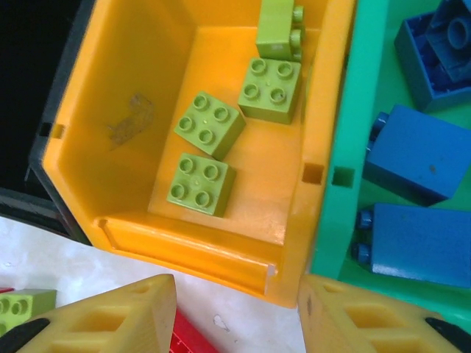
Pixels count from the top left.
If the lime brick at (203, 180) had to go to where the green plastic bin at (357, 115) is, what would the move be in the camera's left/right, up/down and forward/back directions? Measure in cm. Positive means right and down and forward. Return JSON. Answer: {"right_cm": 5.9, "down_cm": -2.2, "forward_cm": -7.3}
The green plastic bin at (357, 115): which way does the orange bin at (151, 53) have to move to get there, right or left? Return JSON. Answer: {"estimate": "right"}
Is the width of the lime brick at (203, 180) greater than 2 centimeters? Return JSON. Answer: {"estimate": true}
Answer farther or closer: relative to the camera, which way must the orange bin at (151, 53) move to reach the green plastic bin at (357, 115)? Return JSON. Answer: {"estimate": "closer"}
